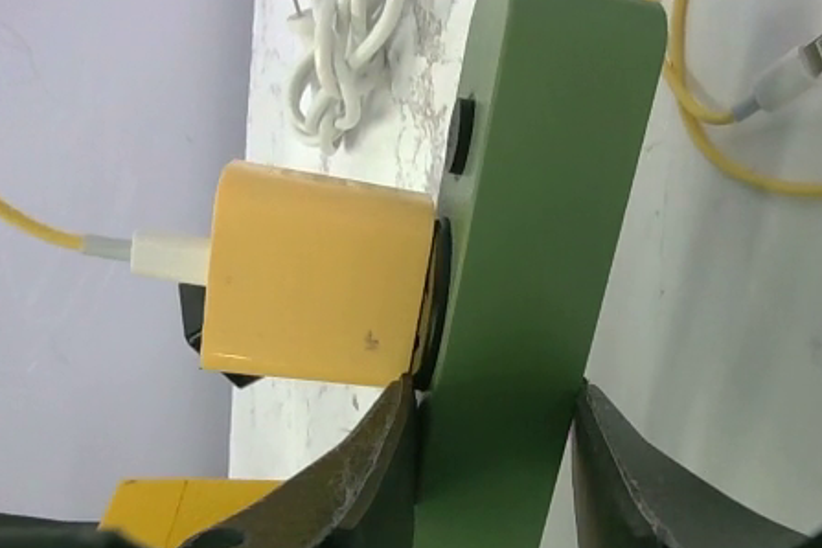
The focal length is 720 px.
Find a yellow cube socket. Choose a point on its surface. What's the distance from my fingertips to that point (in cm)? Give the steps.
Where the fingertips would meet: pixel (500, 398), depth: about 14.9 cm
Yellow cube socket: pixel (319, 258), depth: about 14.9 cm
Forward = object depth - fingertip depth = 14.9 - 14.9 = 0.0 cm
Right of the fingertips: about -3.7 cm
Down from the fingertips: about -2.9 cm
Distance = sqrt(forward^2 + right^2 + down^2) = sqrt(0.0^2 + (-3.7)^2 + (-2.9)^2) = 4.7 cm
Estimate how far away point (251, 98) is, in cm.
67.5
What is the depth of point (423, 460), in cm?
14.0
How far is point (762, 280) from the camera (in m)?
0.17
